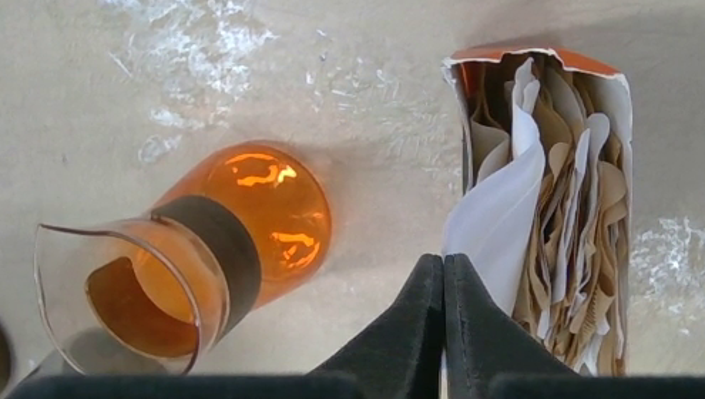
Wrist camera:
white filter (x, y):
(x=494, y=223)
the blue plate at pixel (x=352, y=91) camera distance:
not visible
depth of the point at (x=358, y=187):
35 cm
